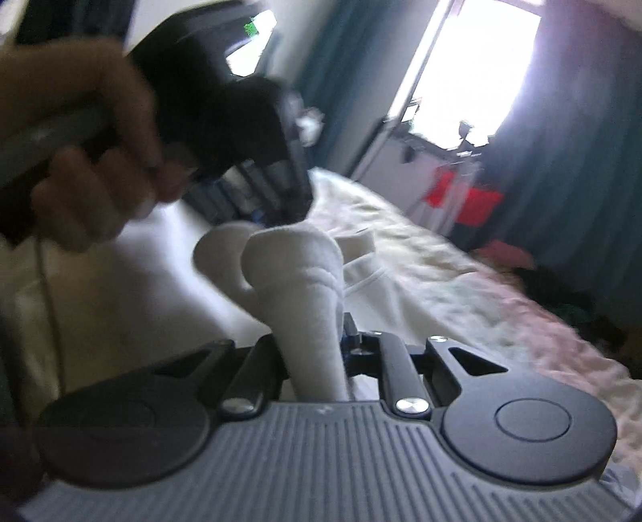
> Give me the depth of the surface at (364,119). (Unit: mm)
1879 millimeters
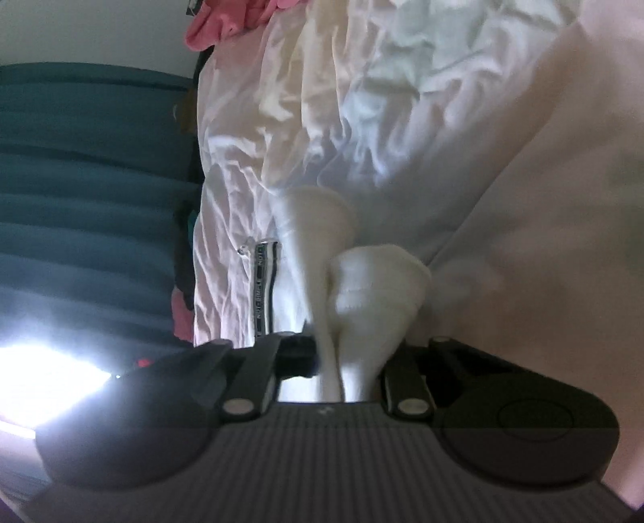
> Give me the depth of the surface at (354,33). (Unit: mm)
258 millimeters
